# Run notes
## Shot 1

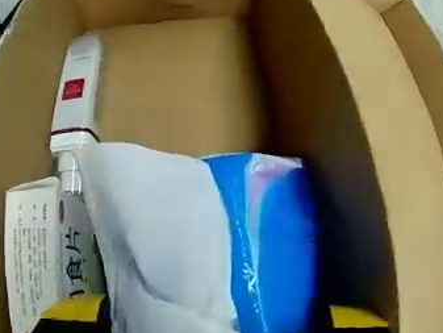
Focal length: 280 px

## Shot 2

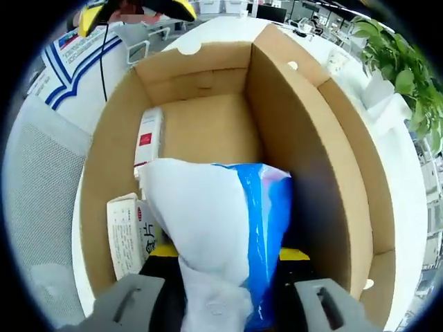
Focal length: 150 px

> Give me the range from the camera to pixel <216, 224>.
Pixel <216, 224> is at a depth of 2.7 inches.
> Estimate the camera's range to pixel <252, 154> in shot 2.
The camera is separated from pixel <252, 154> in shot 2 by 6.4 inches.
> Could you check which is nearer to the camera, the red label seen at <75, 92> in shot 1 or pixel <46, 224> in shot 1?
Weighing the red label seen at <75, 92> in shot 1 against pixel <46, 224> in shot 1 for camera distance, the nearer is pixel <46, 224> in shot 1.
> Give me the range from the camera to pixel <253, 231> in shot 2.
The scene depth at pixel <253, 231> in shot 2 is 2.8 inches.
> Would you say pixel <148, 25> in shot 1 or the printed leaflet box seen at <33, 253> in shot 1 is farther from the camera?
Seen from the camera, of pixel <148, 25> in shot 1 and the printed leaflet box seen at <33, 253> in shot 1 the further one is pixel <148, 25> in shot 1.
